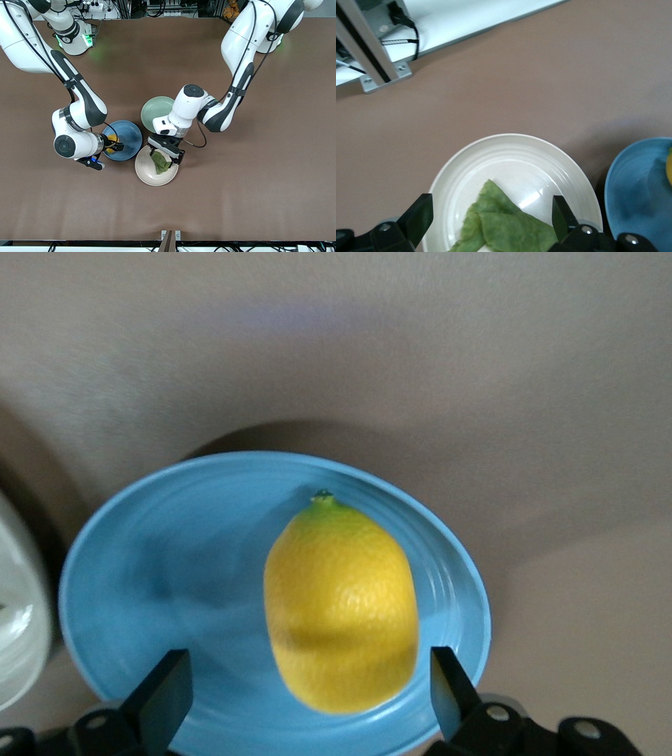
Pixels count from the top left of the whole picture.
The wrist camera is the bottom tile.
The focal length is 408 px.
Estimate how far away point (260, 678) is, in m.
0.225
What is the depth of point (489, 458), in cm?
17.6
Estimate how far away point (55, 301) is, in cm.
15.5
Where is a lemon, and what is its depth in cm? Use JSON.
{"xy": [341, 602], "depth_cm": 14.2}
